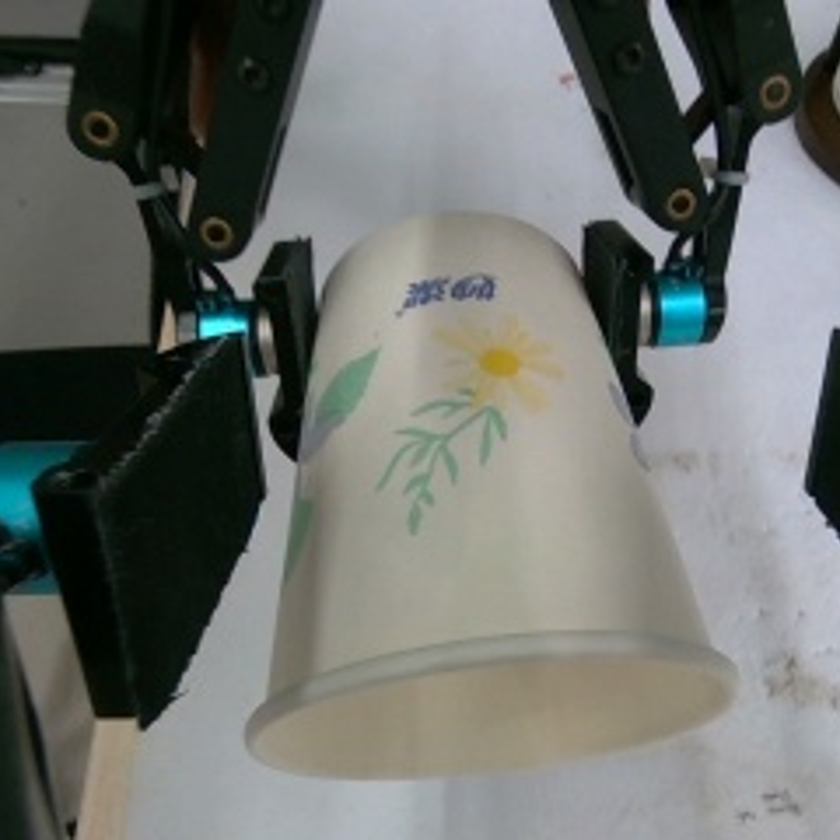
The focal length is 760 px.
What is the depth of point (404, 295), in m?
0.124
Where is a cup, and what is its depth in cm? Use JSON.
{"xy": [488, 526], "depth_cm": 9.1}
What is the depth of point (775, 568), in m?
0.219
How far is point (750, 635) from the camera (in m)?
0.209
